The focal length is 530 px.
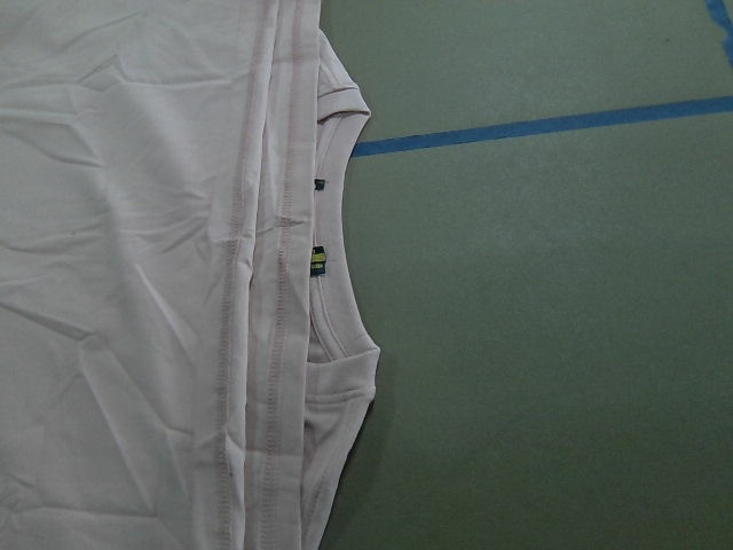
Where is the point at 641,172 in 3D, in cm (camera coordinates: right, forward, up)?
(14.8, 28.6, 5.4)

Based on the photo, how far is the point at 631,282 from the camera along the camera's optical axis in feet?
0.860

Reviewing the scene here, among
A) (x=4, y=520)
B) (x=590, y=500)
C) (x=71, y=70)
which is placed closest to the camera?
(x=590, y=500)

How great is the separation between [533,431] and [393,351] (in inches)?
2.94

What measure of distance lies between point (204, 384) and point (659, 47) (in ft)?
1.070

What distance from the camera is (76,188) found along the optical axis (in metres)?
0.340

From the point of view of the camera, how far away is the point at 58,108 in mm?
373

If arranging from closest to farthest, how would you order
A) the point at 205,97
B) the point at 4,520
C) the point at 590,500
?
the point at 590,500 → the point at 4,520 → the point at 205,97

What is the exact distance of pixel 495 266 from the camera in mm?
277

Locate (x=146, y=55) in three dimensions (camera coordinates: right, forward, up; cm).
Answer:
(-16.1, 38.3, 15.8)

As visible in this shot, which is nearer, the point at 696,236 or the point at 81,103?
the point at 696,236

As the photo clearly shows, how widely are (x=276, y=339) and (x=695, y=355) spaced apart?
201mm

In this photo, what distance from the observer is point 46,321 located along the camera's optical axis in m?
0.303

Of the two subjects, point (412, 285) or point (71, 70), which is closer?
point (412, 285)

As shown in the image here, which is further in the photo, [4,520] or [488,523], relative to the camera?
[4,520]

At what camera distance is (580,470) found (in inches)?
9.12

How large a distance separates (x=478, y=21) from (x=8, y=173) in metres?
0.330

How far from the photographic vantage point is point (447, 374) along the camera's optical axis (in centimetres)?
25.7

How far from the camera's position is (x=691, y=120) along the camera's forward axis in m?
0.294

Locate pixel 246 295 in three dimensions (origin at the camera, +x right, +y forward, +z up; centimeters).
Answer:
(-6.5, 28.6, -1.2)

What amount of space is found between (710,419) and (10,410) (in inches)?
13.62

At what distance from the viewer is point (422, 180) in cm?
30.5

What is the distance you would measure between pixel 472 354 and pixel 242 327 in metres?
0.119
